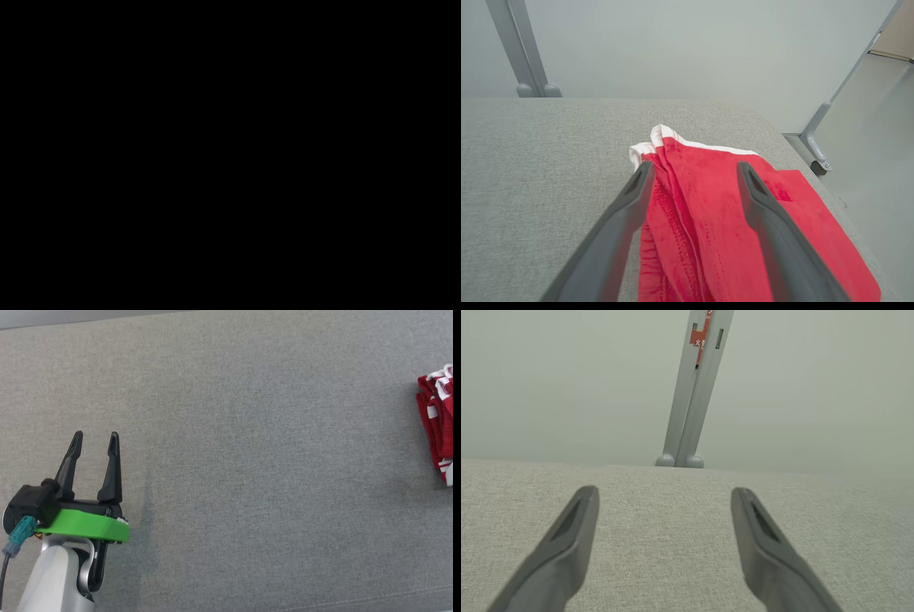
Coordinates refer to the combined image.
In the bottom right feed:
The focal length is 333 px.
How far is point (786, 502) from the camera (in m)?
0.36
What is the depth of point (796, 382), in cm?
67.9
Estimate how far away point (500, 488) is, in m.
0.30
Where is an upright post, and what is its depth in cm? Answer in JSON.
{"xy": [700, 382], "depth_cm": 64.5}
